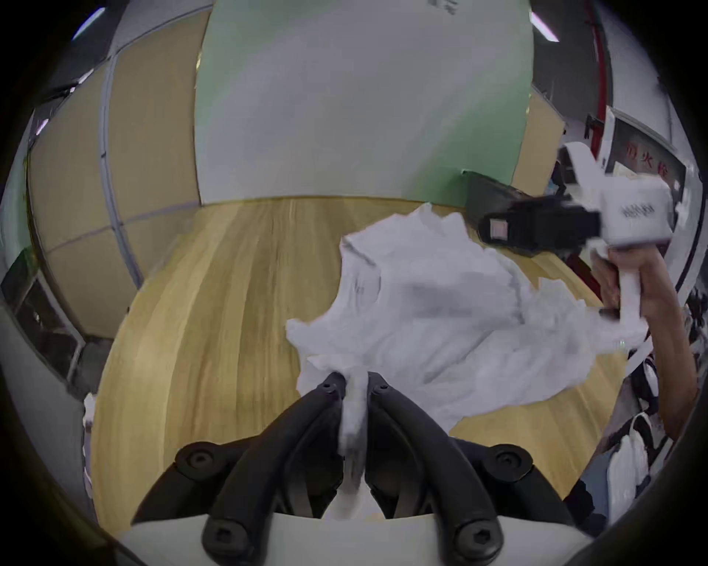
Input: Taking depth into account, what's the distance between the spot at (220, 272) and the spot at (233, 303)?
Output: 80 mm
Input: Taking depth into account, what's the distance between the spot at (226, 163) and the spot at (500, 408)?
Output: 736 mm
Input: Taking depth into account, what's the distance between the spot at (449, 132) and the spot at (323, 140)?
Output: 390 mm
